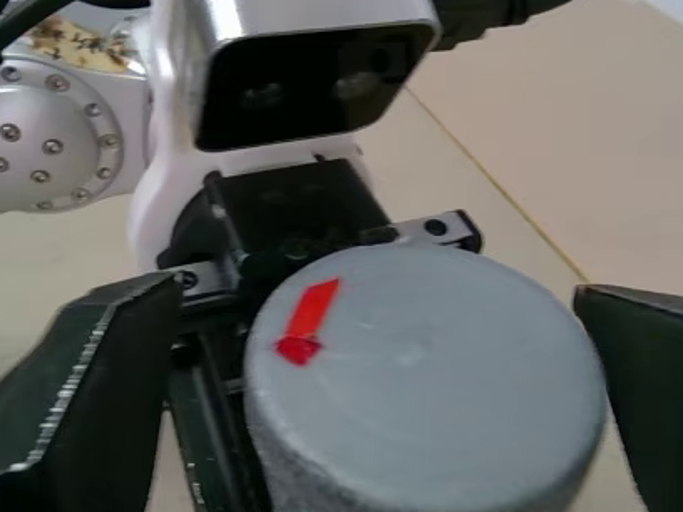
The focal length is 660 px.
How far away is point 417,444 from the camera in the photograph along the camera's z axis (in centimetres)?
7.8

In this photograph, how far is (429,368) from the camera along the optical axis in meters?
0.087

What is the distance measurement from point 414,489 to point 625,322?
0.120 ft

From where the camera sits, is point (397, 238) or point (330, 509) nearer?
point (330, 509)

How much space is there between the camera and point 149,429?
0.084 meters

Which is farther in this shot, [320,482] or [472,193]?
[472,193]

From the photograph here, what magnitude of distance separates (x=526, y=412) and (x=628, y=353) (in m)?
0.017

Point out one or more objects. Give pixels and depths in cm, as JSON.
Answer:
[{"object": "grey lid", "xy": [422, 389], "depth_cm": 8.4}]

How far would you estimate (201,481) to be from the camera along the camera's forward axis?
0.416 ft

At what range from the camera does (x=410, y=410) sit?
82mm

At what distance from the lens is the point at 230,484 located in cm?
12.4

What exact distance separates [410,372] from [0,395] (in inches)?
1.88

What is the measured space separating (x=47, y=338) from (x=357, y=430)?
0.120 ft

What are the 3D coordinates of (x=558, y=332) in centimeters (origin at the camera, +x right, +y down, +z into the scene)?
(3.0, 1.1, 9.3)

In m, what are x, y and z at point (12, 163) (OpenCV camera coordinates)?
(-0.098, -0.028, 0.194)

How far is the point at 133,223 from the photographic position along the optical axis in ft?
0.531

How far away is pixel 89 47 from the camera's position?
0.627 ft

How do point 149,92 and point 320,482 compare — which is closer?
point 320,482
